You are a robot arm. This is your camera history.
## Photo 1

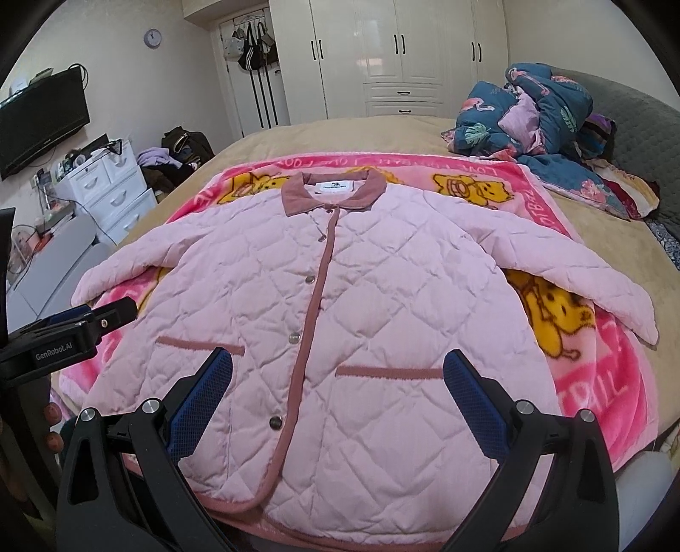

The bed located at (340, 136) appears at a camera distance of 113 cm.
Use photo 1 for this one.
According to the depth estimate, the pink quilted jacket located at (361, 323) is 29 cm from the camera.
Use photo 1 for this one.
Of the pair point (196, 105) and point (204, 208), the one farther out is point (196, 105).
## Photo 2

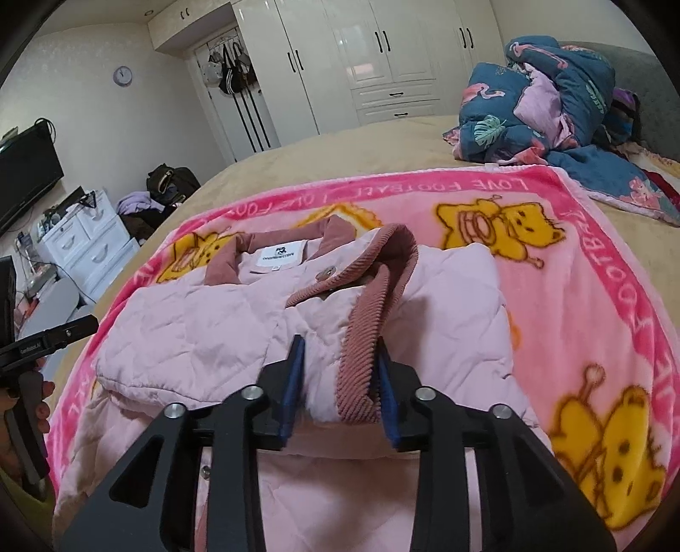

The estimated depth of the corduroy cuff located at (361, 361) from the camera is 10 cm.
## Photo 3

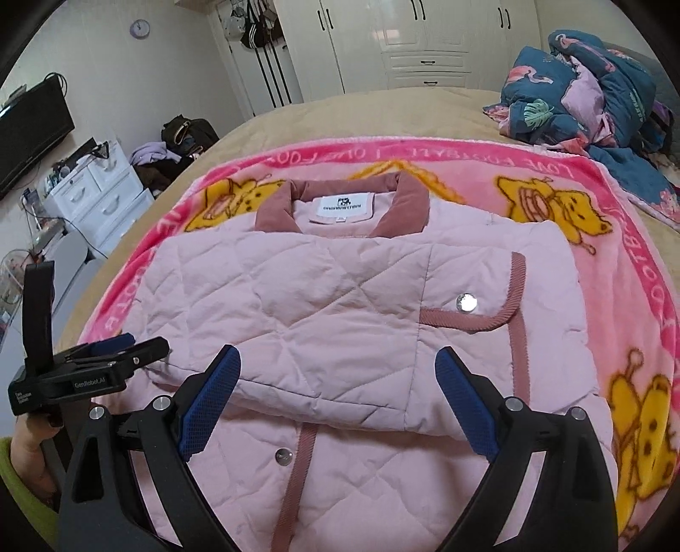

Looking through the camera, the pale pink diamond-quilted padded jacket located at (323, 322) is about 18 cm away.
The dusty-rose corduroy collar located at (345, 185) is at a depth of 39 cm.
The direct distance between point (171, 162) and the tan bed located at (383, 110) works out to 134 cm.
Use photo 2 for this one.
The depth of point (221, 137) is 276 cm.
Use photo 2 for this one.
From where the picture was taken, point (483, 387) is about 15 cm away.
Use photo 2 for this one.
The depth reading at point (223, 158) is 295 cm.
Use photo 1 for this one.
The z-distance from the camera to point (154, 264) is 43 cm.
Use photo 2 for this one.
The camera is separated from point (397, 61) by 167 cm.
